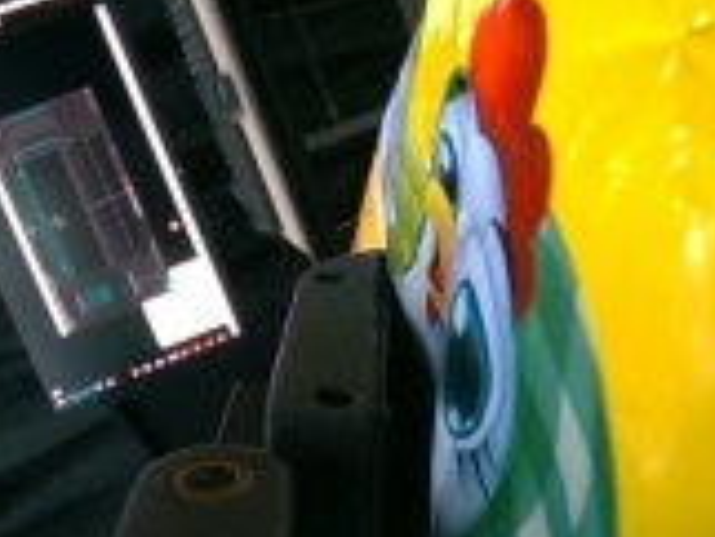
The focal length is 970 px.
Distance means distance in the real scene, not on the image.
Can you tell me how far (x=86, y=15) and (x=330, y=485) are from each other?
1.827m

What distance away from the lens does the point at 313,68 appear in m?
2.062

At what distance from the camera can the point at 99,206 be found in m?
1.839

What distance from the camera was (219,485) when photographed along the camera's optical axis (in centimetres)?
7.9

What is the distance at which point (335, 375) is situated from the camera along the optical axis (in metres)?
0.094

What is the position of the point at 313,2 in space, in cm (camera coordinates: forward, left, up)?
(204.7, 8.7, 54.7)

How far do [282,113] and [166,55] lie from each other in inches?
30.66

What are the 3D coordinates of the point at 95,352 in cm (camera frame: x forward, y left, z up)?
(187.5, 49.7, -16.4)

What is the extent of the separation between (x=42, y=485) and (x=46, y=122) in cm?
102.7

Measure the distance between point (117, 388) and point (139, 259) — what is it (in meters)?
0.256

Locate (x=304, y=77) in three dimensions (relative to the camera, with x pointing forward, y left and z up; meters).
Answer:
(2.063, 0.107, 0.396)

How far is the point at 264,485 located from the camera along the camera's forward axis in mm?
77

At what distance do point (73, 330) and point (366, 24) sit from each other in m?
0.861

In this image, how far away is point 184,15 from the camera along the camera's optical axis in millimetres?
1650

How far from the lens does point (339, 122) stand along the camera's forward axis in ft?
5.828

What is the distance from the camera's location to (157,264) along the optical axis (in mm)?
1859

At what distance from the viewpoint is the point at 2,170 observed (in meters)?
1.820
